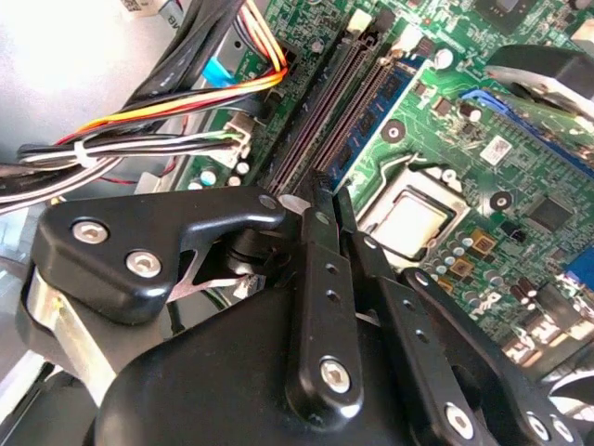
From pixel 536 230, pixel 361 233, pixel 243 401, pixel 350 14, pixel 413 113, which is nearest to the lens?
pixel 243 401

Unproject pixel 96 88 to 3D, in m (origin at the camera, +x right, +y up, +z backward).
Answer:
(-0.102, 0.067, -0.187)

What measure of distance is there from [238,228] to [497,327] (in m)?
0.219

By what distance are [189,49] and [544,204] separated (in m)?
0.196

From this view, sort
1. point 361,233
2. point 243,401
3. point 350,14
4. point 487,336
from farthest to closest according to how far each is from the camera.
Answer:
point 350,14 → point 361,233 → point 487,336 → point 243,401

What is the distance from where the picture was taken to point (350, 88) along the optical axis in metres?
0.167

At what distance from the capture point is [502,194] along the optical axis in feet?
0.653

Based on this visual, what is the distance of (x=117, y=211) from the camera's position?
82mm

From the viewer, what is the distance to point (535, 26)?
0.160m

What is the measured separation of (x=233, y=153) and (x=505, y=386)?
13.0cm

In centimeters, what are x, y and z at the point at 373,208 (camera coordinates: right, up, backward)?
(4.2, 0.6, -19.8)

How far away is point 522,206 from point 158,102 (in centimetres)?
19.3

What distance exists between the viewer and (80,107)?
192mm

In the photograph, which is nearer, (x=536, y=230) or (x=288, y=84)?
(x=288, y=84)

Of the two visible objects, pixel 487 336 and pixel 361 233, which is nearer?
pixel 487 336

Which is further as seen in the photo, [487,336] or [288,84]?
[288,84]

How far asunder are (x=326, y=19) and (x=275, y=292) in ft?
0.416

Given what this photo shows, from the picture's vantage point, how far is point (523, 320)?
243mm

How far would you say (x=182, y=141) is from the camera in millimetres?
140

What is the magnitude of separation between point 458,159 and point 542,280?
105 millimetres

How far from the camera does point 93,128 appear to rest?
0.128 metres

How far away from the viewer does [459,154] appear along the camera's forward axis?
189mm

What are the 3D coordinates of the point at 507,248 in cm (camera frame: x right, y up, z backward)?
(12.5, -1.7, -21.7)
